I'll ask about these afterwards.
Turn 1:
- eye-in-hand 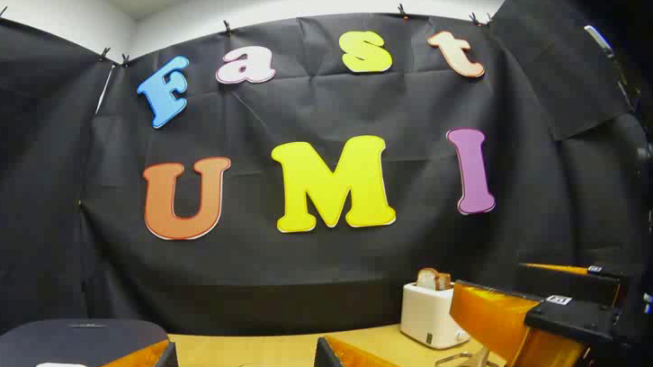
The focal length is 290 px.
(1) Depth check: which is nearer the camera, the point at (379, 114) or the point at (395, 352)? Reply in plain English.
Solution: The nearer one is the point at (395, 352).
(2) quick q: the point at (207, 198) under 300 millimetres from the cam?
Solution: no
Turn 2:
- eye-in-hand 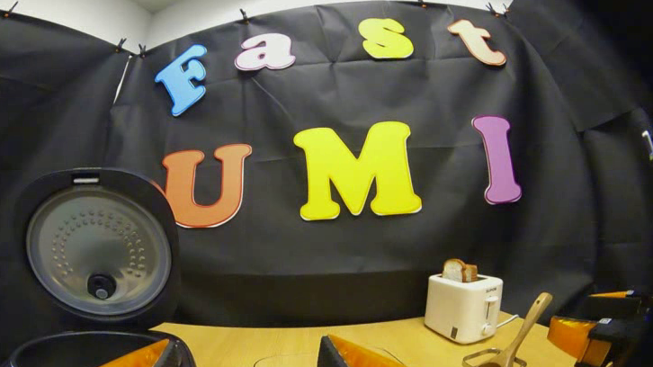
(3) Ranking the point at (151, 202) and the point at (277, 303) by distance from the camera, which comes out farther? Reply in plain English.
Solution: the point at (277, 303)
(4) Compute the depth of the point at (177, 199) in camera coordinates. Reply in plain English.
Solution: The point at (177, 199) sits about 781 millimetres away.
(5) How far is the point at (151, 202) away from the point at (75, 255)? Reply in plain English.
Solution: Straight line: 134 millimetres.
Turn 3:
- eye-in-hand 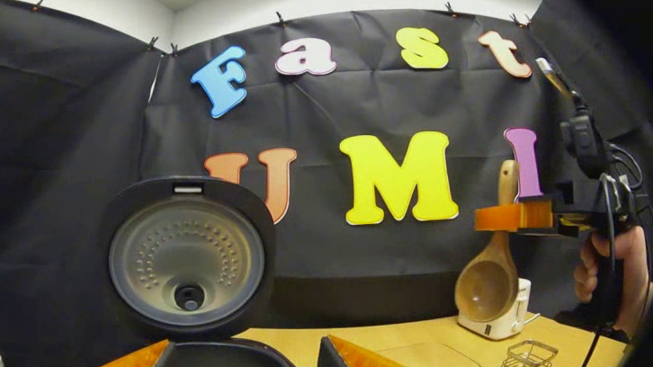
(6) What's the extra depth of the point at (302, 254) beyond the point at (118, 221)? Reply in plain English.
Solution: Around 527 millimetres, I think.
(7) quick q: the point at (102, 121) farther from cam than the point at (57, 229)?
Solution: yes
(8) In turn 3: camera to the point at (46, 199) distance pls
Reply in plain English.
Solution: The depth is 532 millimetres.
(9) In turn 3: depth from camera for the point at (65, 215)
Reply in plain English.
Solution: I'd estimate 585 millimetres.
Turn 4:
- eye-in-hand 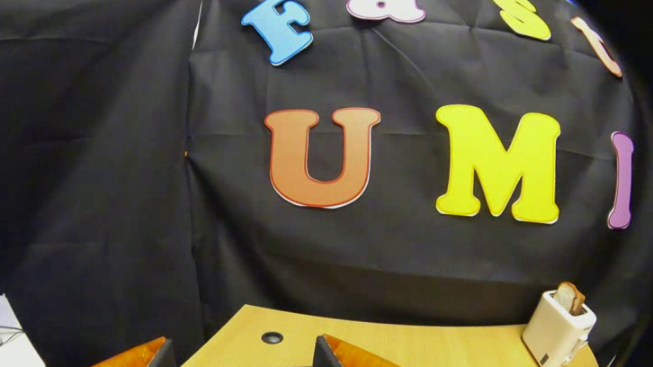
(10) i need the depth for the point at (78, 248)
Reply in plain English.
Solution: Looks like 541 millimetres.
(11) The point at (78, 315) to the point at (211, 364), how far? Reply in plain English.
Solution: Best guess: 507 millimetres.
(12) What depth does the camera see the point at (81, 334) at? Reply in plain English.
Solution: Maybe 504 millimetres.
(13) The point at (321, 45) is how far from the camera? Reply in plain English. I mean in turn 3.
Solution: The depth is 909 millimetres.
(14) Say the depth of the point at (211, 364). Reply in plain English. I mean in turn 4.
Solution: Close to 426 millimetres.
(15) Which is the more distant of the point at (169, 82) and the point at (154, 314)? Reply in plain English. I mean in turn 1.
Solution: The point at (169, 82) is further.
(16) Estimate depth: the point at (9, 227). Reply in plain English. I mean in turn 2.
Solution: Estimated at 435 millimetres.
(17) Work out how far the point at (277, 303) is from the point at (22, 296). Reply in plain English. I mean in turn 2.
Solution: Approximately 816 millimetres.
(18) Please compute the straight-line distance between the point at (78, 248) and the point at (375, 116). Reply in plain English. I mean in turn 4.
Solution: Roughly 880 millimetres in a straight line.
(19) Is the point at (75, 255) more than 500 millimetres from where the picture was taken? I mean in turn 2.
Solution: no
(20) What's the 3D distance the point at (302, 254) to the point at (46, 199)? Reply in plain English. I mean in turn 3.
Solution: Best guess: 799 millimetres.
